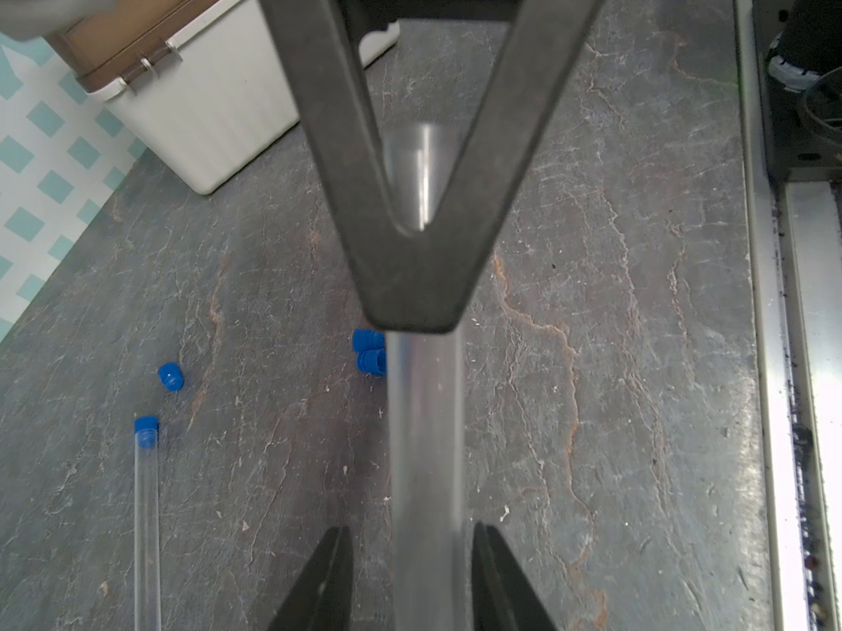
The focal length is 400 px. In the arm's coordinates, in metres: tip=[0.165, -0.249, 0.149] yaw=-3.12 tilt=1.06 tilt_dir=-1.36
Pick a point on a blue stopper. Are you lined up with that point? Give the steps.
Blue stopper: at (168, 373)
Where the gripper would land if it went straight down: (494, 574)
Gap right in the image ≈ -0.253 m
Gap up in the image ≈ 0.138 m
Image right, in the arm's axes = (cos(yaw), sin(yaw)) = (cos(-3.12), sin(-3.12)) = (-1.000, -0.022)
Image up, in the arm's axes = (-sin(yaw), cos(yaw)) = (0.022, -1.000)
Move = gap right × image right + gap up × image up = -0.253 × (-1.000, -0.022) + 0.138 × (0.022, -1.000) = (0.256, -0.132) m
Target = tip + move = (0.165, -0.249) + (0.256, -0.132) = (0.421, -0.381) m
Length of the move = √(0.256² + (-0.132)²) = 0.288 m
Lined up (within 0.02 m)? 0.288 ≥ 0.02, so no
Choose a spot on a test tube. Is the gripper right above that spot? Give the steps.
Test tube: at (148, 597)
Where the gripper would land if it went straight down: (494, 574)
Gap right in the image ≈ -0.225 m
Gap up in the image ≈ -0.010 m
Image right, in the arm's axes = (cos(yaw), sin(yaw)) = (cos(-3.12), sin(-3.12)) = (-1.000, -0.022)
Image up, in the arm's axes = (-sin(yaw), cos(yaw)) = (0.022, -1.000)
Move = gap right × image right + gap up × image up = -0.225 × (-1.000, -0.022) + (-0.010) × (0.022, -1.000) = (0.225, 0.015) m
Target = tip + move = (0.165, -0.249) + (0.225, 0.015) = (0.390, -0.234) m
Length of the move = √(0.225² + 0.015²) = 0.225 m
Lined up (within 0.02 m)? 0.225 ≥ 0.02, so no
